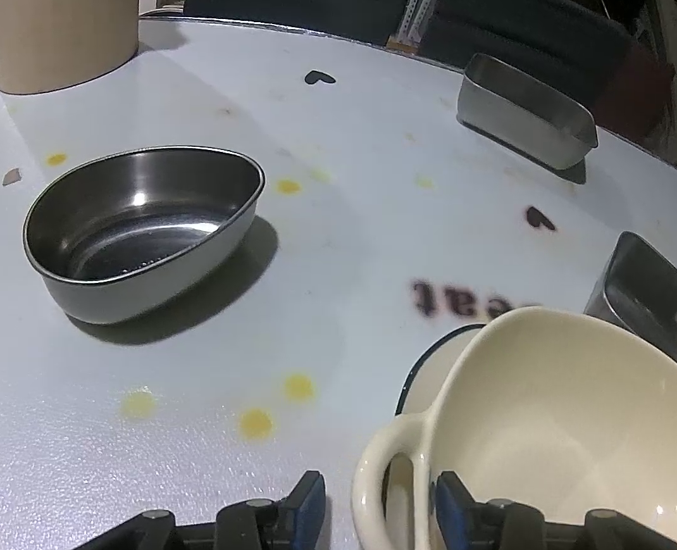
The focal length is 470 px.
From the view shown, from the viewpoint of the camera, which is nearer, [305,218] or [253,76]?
[305,218]

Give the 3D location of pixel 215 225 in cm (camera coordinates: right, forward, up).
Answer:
(-6.7, 25.2, 2.9)

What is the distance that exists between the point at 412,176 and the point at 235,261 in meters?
0.155

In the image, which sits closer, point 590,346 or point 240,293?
point 590,346

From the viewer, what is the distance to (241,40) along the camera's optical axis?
44.3 cm

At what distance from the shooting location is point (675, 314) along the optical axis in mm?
301

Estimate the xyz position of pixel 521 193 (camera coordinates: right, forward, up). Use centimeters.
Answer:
(14.9, 37.0, 7.3)

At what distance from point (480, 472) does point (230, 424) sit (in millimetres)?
112

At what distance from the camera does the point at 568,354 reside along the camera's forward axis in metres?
0.202

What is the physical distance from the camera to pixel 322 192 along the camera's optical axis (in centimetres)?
30.6

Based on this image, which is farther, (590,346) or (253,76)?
(253,76)

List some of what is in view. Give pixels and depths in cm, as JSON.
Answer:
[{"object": "cream bowl", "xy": [572, 418], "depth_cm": 20.5}, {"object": "dark-rimmed plate", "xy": [422, 367], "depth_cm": 22.9}, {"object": "round steel bowl", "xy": [141, 227], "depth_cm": 24.2}]

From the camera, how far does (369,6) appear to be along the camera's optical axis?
2.528 ft

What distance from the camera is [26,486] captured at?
153 millimetres

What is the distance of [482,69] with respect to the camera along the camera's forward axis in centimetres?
44.8

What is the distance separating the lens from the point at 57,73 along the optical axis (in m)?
0.328

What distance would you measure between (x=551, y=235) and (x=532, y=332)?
0.176m

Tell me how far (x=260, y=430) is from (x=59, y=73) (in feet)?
1.151
